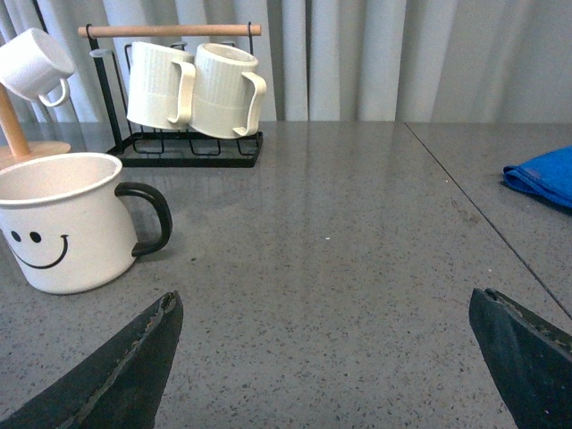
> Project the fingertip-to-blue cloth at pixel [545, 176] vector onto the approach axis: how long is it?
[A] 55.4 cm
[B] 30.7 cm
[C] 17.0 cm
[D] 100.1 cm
[B]
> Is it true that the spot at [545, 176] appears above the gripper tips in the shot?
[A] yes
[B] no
[A]
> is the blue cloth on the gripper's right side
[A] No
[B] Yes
[B]
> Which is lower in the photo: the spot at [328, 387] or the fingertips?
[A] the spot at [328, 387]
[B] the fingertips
[A]
